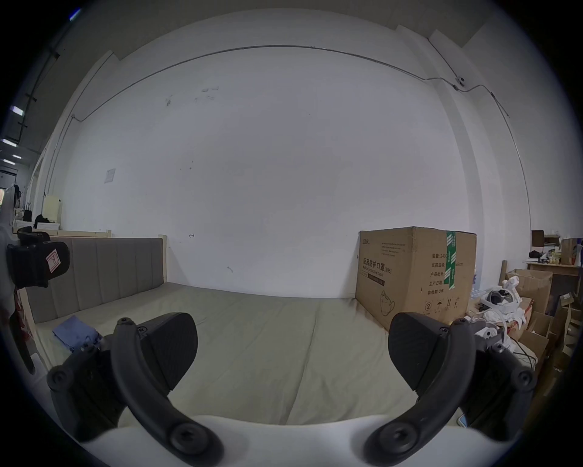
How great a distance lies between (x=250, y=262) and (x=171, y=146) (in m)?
1.294

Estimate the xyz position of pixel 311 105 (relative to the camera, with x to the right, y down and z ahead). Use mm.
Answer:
(180, -1125, 1232)

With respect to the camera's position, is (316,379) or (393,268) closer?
(316,379)

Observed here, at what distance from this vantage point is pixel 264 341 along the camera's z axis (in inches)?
23.34

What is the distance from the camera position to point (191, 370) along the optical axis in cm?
35.2

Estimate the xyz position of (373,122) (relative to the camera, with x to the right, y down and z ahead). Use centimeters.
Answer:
(73.8, -99.6, 122.6)

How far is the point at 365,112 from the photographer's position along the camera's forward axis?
1.229 metres

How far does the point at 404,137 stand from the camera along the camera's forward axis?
1.218 metres

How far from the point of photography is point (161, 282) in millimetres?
1077

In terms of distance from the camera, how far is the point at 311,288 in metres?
1.199

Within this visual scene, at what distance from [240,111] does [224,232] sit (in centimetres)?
106.2

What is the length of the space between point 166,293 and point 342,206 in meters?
1.385

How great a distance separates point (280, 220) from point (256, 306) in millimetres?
599

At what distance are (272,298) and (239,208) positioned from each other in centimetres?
67.6

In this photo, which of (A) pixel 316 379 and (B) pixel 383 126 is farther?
(B) pixel 383 126

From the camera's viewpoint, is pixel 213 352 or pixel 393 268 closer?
pixel 213 352

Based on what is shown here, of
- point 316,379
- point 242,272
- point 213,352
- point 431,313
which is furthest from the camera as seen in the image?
point 242,272

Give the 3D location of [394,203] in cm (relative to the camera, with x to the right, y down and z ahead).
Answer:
(82.8, -24.5, 121.4)

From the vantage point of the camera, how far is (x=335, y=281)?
1.204 meters

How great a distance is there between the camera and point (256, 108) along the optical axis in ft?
4.022

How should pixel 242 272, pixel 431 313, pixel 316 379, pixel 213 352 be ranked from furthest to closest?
pixel 242 272 > pixel 431 313 > pixel 213 352 > pixel 316 379

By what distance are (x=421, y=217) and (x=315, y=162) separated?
101.8 cm

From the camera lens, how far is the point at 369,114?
48.35 inches
